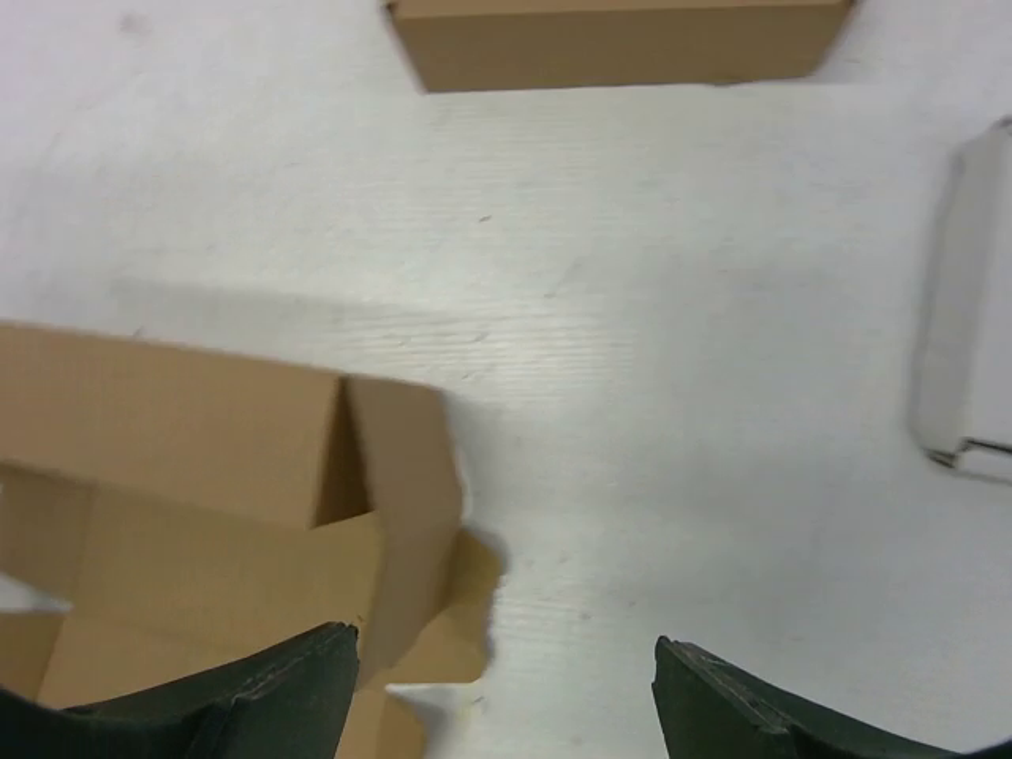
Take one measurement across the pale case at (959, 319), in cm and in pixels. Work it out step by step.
True size ≈ 13.0 cm
Opposite edges: (959, 149), (959, 472)
Size in the image = 472 - 149 = 323 px
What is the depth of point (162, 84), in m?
0.32
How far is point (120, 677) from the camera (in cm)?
30.1
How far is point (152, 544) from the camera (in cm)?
30.2
